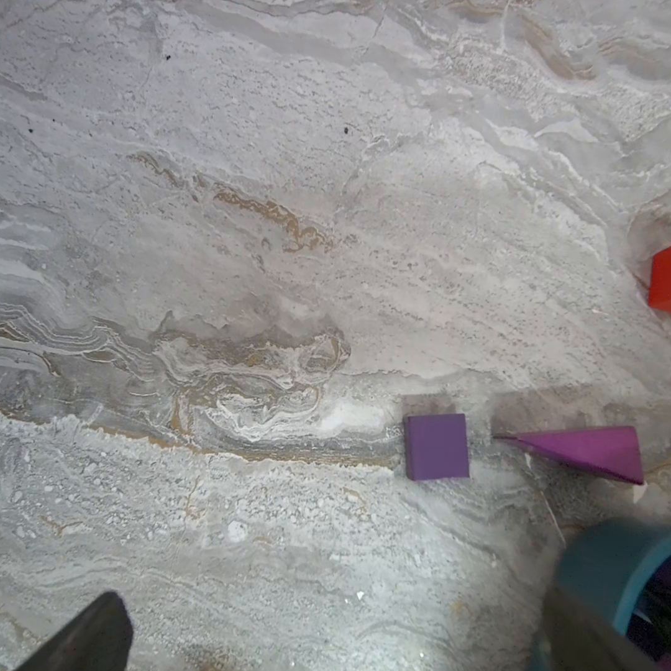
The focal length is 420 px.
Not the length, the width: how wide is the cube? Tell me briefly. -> That'd be about 3 centimeters.
